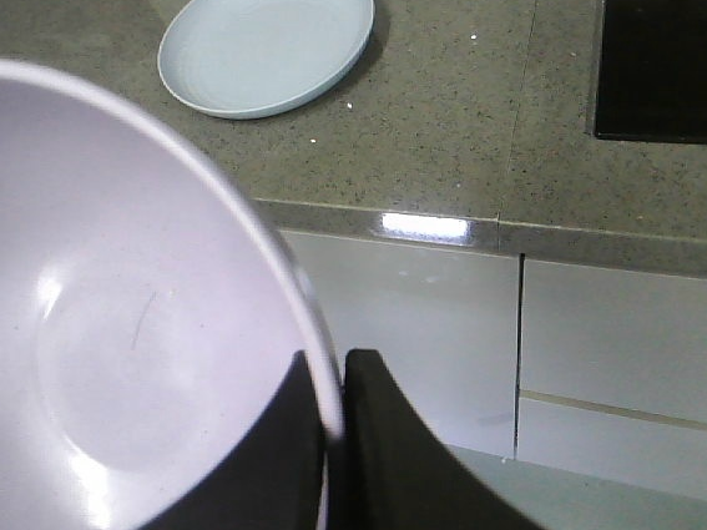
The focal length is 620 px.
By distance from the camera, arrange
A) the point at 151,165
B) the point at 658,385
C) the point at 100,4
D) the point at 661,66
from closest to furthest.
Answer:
1. the point at 151,165
2. the point at 661,66
3. the point at 658,385
4. the point at 100,4

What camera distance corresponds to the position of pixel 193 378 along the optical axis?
153mm

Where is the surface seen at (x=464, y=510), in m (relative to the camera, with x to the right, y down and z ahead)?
(0.012, 0.027, 0.069)

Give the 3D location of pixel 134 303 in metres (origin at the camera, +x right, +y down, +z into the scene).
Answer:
(-0.055, 0.010, 0.155)

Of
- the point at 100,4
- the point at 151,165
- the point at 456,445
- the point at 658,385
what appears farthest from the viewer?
the point at 456,445

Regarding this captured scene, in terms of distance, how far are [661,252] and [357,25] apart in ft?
1.128

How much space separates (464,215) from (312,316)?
1.247 feet

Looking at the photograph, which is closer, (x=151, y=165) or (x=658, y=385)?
(x=151, y=165)

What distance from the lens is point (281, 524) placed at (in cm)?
6.4

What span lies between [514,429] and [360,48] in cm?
59.8

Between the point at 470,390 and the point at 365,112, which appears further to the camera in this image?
the point at 470,390

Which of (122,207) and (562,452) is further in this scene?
(562,452)

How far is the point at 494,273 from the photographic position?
0.543m

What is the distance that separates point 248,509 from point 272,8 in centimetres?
65.3

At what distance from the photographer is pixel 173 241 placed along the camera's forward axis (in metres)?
0.143

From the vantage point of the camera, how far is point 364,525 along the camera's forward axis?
79 millimetres

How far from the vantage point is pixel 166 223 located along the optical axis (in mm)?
141

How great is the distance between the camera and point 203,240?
138mm

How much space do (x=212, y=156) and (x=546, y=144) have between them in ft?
0.956

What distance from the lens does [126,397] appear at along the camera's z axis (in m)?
0.157

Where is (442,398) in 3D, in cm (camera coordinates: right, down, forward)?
(12.2, 18.4, 86.4)

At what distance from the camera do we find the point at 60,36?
28.34 inches

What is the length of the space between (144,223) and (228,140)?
44.3 cm
